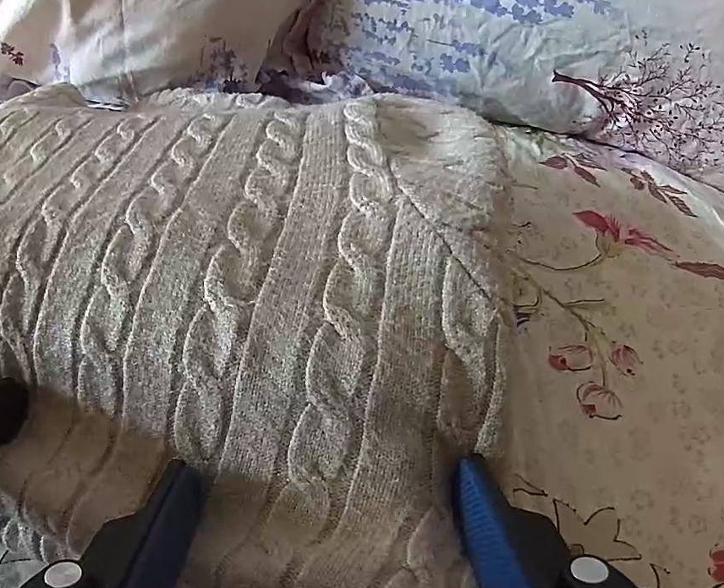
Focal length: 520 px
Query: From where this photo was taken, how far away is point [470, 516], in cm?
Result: 9.4 cm
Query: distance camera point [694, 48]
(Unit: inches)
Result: 8.8 in
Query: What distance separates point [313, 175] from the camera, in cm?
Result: 15.0 cm
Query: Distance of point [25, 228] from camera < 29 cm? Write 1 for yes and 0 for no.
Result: 1
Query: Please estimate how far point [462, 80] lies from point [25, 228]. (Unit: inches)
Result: 9.6 in
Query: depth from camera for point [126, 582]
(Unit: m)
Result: 0.064 m
